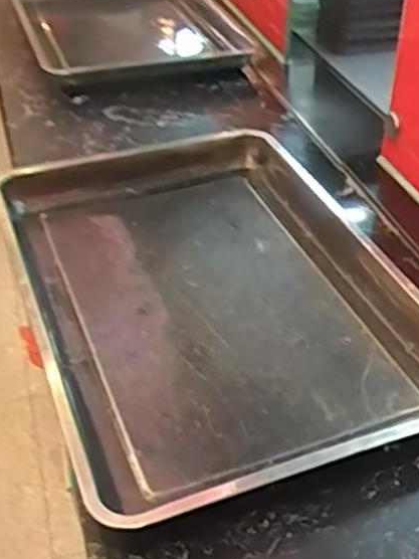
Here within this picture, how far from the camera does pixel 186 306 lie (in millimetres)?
783

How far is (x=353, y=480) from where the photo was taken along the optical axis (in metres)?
0.599

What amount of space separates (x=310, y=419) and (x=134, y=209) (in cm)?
40.2

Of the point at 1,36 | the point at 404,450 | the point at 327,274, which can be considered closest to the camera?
the point at 404,450

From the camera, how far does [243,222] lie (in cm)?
91.3

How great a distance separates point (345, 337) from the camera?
752mm

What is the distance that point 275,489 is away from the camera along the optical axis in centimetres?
58.6

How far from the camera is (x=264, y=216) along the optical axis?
92.1 centimetres

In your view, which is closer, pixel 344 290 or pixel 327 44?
pixel 344 290

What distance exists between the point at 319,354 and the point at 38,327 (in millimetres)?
281

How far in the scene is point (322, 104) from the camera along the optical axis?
4.636 ft

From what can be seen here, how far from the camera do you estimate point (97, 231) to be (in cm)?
89.2

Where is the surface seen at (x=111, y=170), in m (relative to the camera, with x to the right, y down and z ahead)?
(-0.126, -0.139, 0.947)

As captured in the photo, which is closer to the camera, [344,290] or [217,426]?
[217,426]

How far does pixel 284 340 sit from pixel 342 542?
0.246m

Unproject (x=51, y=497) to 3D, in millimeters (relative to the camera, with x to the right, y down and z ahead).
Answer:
(-395, 545, 1768)

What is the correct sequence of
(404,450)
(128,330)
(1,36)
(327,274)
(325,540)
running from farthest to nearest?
(1,36) > (327,274) > (128,330) > (404,450) > (325,540)

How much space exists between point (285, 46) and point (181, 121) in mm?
290

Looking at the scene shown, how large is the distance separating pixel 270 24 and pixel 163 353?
2.450 ft

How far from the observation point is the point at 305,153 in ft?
3.668

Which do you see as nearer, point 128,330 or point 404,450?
point 404,450

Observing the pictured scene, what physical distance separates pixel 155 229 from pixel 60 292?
0.593 ft

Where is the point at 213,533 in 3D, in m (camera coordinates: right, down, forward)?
(0.003, 0.207, 0.565)
